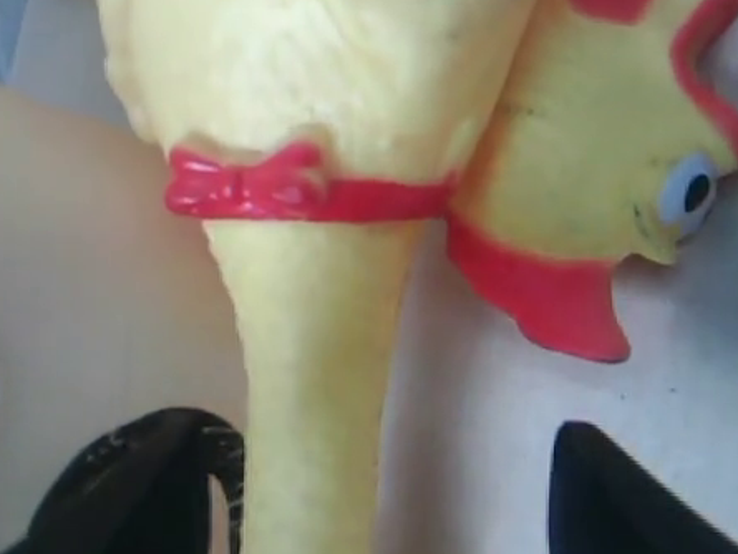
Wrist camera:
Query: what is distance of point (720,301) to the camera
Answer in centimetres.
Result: Roughly 15.2 cm.
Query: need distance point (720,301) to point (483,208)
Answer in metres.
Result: Roughly 0.047 m.
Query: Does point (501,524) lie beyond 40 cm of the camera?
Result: No.
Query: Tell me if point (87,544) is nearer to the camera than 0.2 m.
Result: Yes.
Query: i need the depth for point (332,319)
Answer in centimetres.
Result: Roughly 14.2 cm.
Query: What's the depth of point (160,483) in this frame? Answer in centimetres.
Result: Roughly 9.6 cm.
